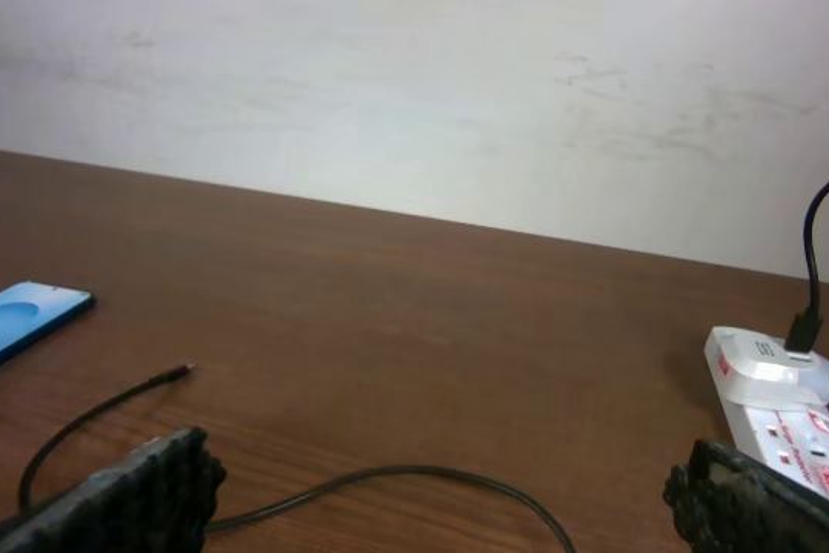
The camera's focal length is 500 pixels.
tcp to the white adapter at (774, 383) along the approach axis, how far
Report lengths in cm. Estimated 20.0 centimeters.
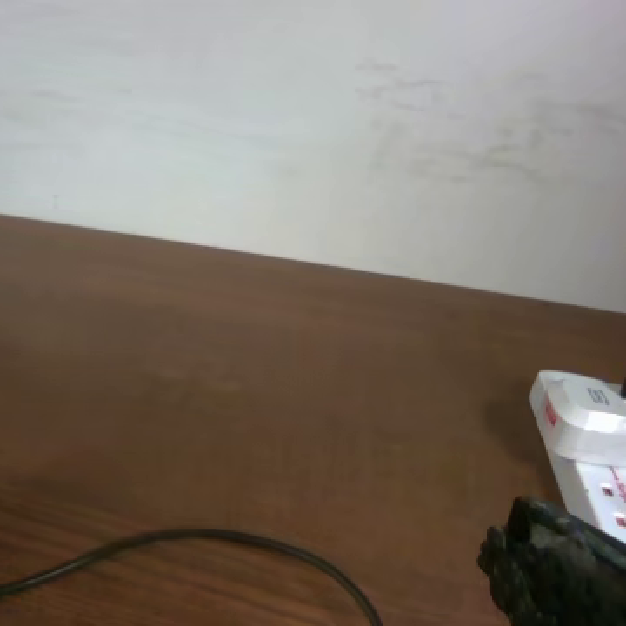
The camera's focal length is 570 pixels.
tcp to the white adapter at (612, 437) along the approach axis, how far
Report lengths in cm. Estimated 19.9 centimeters.
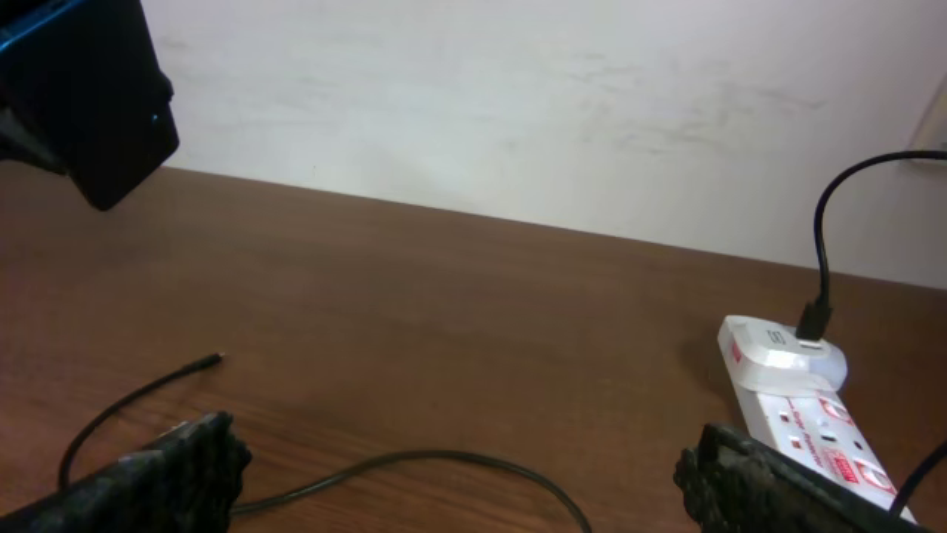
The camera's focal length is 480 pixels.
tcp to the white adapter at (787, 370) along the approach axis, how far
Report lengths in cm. Estimated 19.8 centimeters.
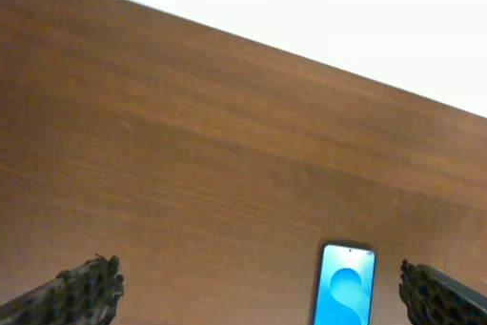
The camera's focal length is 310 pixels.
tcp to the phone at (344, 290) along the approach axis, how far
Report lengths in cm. Estimated 22.3 centimeters.
